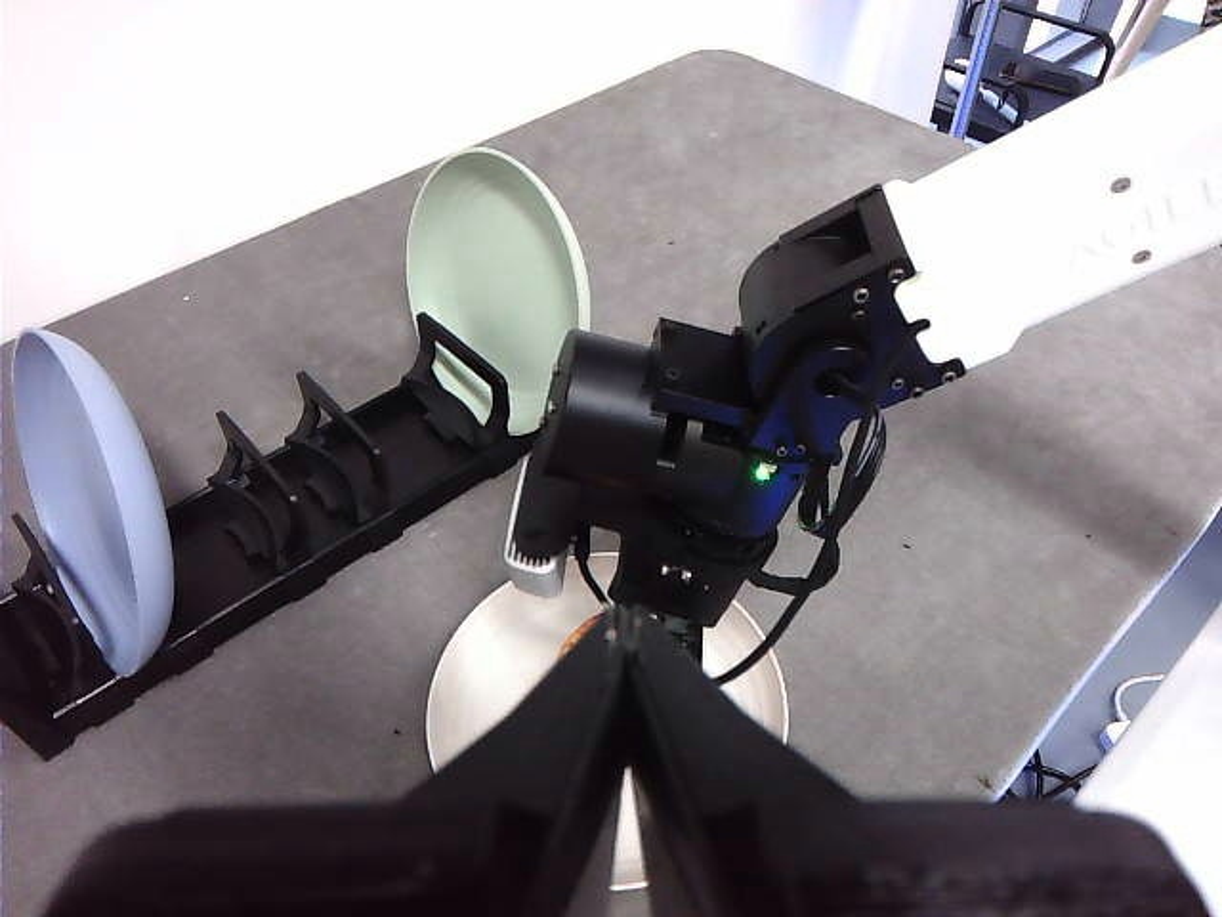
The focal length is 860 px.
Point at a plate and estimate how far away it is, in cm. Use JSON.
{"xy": [104, 535], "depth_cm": 53.8}
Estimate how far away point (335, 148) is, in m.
0.863
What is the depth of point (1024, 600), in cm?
56.3
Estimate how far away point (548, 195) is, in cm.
55.6
